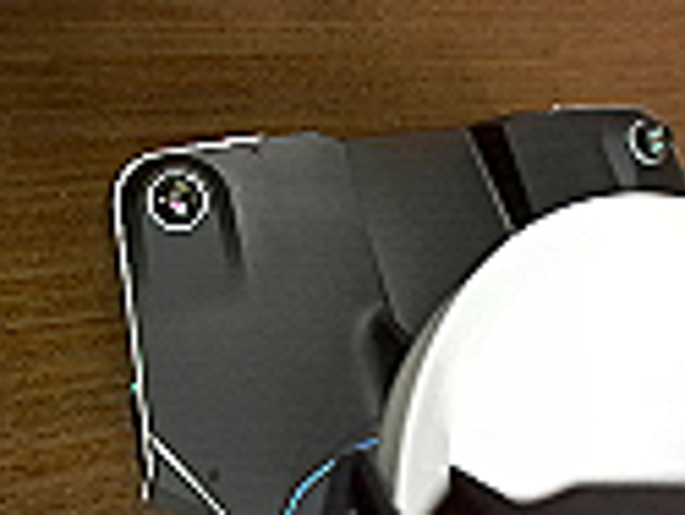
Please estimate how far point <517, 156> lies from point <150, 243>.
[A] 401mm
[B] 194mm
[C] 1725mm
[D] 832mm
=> A
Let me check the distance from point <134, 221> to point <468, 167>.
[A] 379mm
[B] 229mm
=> A
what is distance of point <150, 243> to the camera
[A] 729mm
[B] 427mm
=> B
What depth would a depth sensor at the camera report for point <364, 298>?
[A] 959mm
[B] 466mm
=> B
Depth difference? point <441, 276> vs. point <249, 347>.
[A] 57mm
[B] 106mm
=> B
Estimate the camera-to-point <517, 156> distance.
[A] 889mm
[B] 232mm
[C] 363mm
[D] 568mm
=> D
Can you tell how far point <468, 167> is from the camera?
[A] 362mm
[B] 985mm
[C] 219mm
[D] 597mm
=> D
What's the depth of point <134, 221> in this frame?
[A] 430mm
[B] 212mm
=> A
